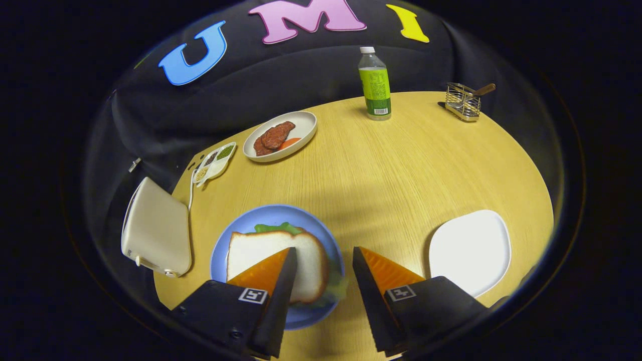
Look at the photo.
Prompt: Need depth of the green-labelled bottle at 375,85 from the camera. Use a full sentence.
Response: The distance between the lens and the green-labelled bottle at 375,85 is 0.268 metres.

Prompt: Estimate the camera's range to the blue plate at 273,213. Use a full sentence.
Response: The blue plate at 273,213 sits 0.230 metres from the camera.

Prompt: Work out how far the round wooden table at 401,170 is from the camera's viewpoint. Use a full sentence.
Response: From the lens, the round wooden table at 401,170 is about 0.248 metres away.

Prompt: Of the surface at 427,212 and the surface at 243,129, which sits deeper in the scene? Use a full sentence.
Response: From the camera's viewpoint, the farther of the surface at 427,212 and the surface at 243,129 is the surface at 243,129.

